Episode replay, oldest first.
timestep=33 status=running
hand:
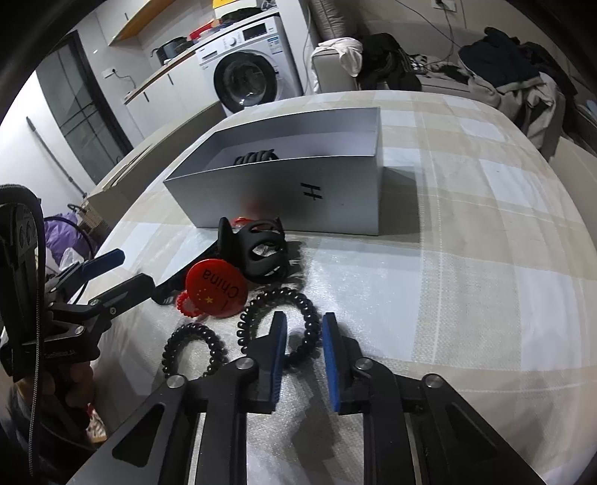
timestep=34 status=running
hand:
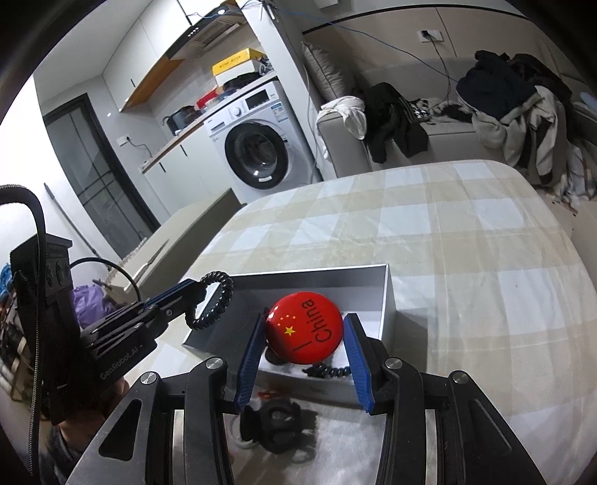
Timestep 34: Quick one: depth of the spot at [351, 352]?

Looking through the camera, the spot at [351, 352] is about 3.7 in away.

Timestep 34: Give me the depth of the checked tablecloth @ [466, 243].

From the lens, the checked tablecloth @ [466, 243] is about 9.0 in away.

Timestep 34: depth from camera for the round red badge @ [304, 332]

The estimated depth of the round red badge @ [304, 332] from the camera is 4.4 in.

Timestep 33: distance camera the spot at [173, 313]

Along the camera's viewing axis, the spot at [173, 313] is 6.4 in out.

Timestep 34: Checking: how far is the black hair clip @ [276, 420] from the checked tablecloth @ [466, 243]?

The checked tablecloth @ [466, 243] lies at a distance from the black hair clip @ [276, 420] of about 10.7 in.

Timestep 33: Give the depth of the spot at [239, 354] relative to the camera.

Judging by eye, the spot at [239, 354] is 5.1 in from the camera.

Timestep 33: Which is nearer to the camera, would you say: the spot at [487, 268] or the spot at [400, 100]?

Comparing how far the spot at [487, 268] and the spot at [400, 100] are from the camera, the nearer is the spot at [487, 268].

